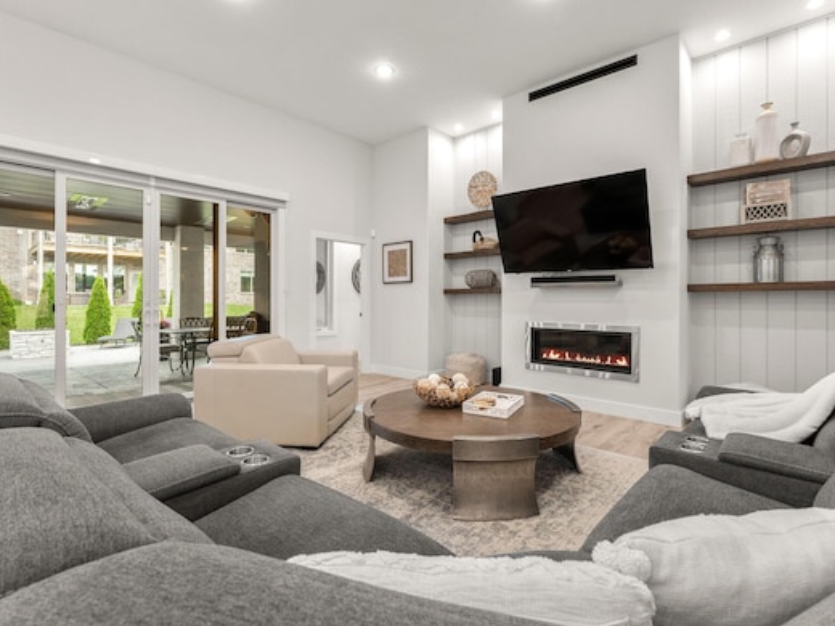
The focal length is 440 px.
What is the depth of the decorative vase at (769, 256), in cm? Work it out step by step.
Edges: (767, 235), (767, 283)
Physical span ≈ 38.3 cm
Apparent span = 283 - 235 = 48 px
Depth = focal length · physical span / apparent span = 440 · 38.3 / 48 = 351.1 cm
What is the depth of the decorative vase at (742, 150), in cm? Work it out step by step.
Edges: (740, 134), (740, 165)
Physical span ≈ 26.0 cm
Apparent span = 165 - 134 = 31 px
Depth = focal length · physical span / apparent span = 440 · 26.0 / 31 = 369.0 cm
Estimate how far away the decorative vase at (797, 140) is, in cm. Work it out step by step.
Edges: (795, 120), (795, 158)
Physical span ≈ 29.1 cm
Apparent span = 158 - 120 = 38 px
Depth = focal length · physical span / apparent span = 440 · 29.1 / 38 = 336.9 cm
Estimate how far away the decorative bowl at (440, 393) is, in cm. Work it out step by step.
Edges: (413, 388), (475, 387)
Physical span ≈ 39.0 cm
Apparent span = √((475 - 413)² + (388 - 387)²) = 62 px
Depth = focal length · physical span / apparent span = 440 · 39.0 / 62 = 276.8 cm
